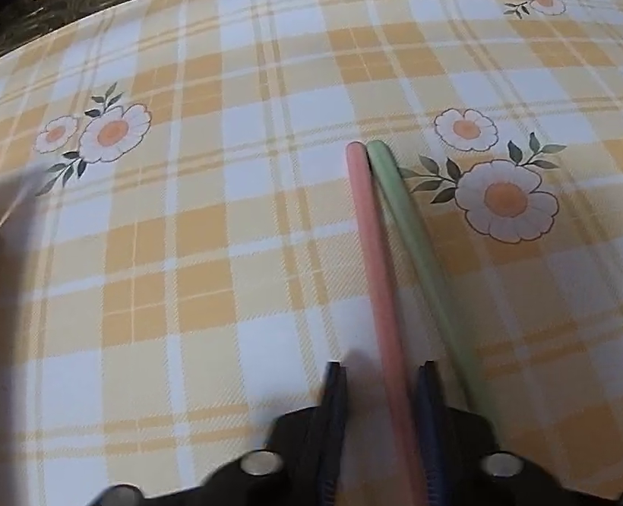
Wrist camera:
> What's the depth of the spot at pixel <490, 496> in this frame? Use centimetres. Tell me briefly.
Roughly 6.9 centimeters from the viewpoint.
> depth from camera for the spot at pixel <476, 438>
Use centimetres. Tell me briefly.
The camera is 8.6 centimeters from the spot at pixel <476, 438>.
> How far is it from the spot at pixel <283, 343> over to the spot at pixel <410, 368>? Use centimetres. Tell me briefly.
It's about 3.9 centimeters.
